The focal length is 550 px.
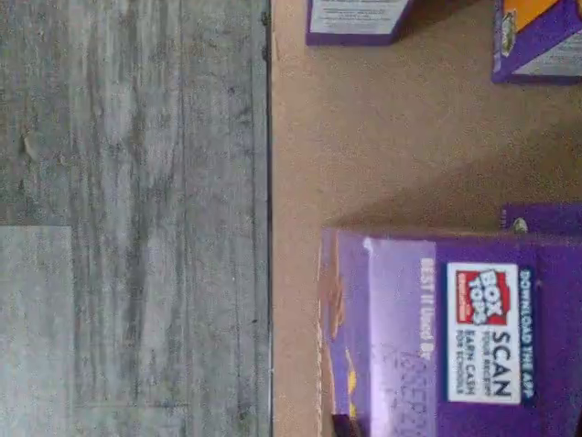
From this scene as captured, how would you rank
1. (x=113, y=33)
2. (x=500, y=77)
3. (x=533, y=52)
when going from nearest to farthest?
(x=533, y=52) → (x=500, y=77) → (x=113, y=33)

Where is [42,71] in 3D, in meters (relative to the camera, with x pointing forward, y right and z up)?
(0.377, -0.166, 0.099)

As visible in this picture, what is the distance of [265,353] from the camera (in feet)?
1.256

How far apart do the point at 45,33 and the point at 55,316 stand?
19.0cm

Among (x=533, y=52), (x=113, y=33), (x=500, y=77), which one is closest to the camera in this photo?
(x=533, y=52)

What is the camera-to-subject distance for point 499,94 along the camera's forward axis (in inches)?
12.10

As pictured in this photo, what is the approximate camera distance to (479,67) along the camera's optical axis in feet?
1.008

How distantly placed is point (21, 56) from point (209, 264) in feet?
0.613

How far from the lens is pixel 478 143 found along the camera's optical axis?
1.012ft

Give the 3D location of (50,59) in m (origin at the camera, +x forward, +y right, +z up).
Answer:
(0.377, -0.161, 0.107)

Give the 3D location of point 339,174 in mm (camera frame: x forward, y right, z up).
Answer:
(310, 28, 25)

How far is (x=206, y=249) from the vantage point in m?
0.381

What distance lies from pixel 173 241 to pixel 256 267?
60 mm

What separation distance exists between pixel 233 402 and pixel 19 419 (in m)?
0.147

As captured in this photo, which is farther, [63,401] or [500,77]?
[63,401]

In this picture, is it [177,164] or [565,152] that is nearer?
[565,152]

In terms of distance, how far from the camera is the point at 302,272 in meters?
0.312

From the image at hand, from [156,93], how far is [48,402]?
0.732ft

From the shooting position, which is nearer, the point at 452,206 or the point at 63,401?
the point at 452,206

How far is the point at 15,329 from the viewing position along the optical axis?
0.380 m

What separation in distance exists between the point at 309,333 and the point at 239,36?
20.5cm

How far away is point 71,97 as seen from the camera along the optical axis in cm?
37.7

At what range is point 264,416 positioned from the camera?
384 mm
